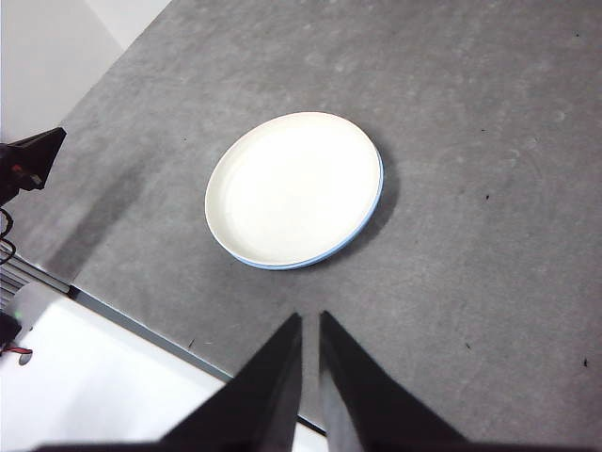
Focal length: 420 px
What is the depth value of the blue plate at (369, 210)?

Around 41.7 cm

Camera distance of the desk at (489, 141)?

Around 44.6 cm

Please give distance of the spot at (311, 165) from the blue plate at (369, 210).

Around 11.7 cm

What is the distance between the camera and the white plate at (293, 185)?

Around 49.8 cm

